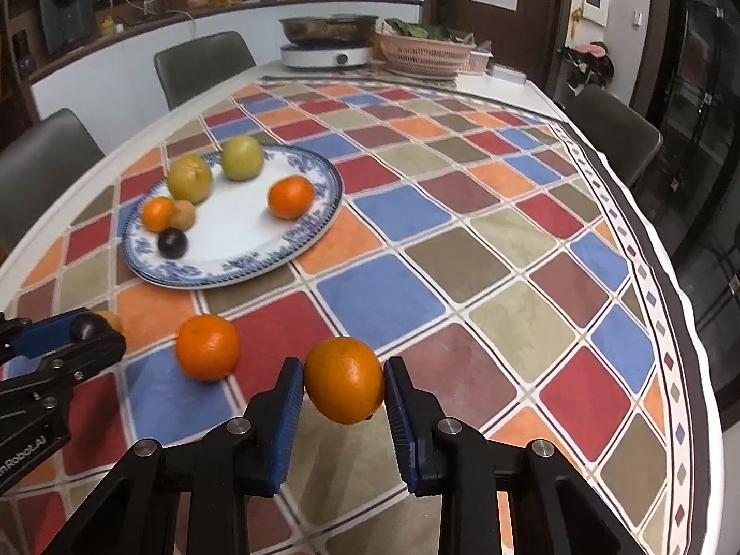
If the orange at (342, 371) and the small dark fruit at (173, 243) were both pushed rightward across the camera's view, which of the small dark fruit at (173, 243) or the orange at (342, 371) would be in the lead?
The orange
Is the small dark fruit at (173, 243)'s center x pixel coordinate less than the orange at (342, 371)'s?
Yes
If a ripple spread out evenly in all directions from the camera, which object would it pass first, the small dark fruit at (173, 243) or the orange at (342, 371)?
The orange
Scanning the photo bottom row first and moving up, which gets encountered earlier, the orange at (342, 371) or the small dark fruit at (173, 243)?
The orange
